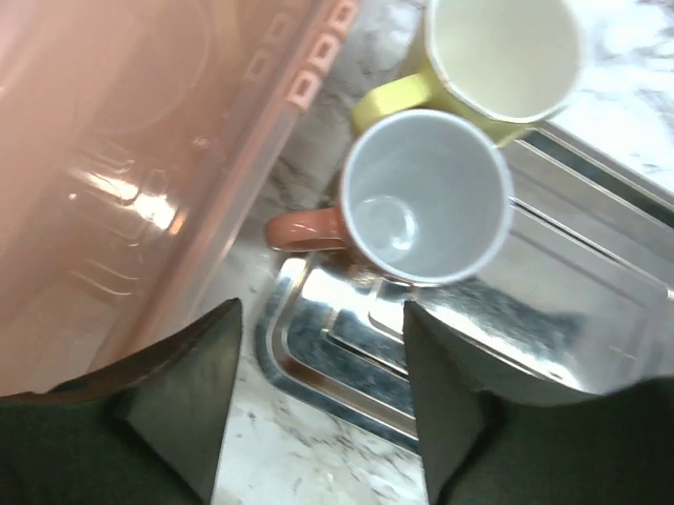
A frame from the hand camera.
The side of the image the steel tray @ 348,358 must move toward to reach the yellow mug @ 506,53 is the right.
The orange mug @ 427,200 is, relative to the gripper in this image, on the right.
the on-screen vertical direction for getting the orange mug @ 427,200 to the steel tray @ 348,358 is down
